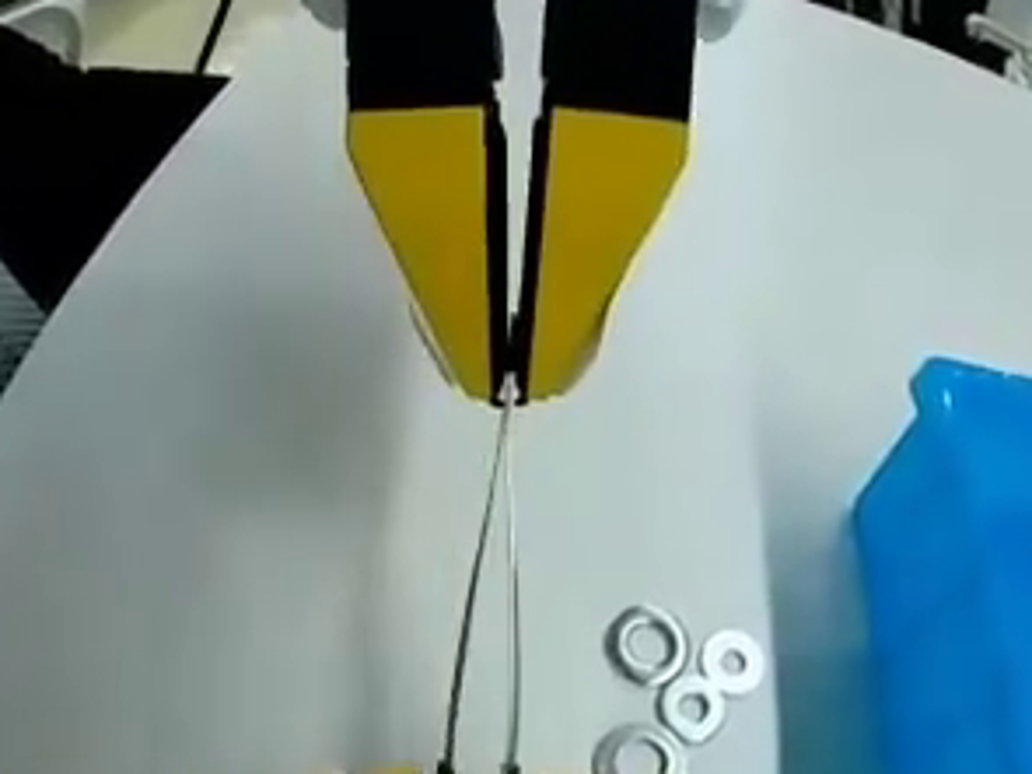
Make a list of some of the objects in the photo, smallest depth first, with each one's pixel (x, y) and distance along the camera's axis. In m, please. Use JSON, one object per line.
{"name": "metal washer", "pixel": [694, 709], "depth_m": 0.153}
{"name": "metal washer", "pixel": [729, 660], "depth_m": 0.161}

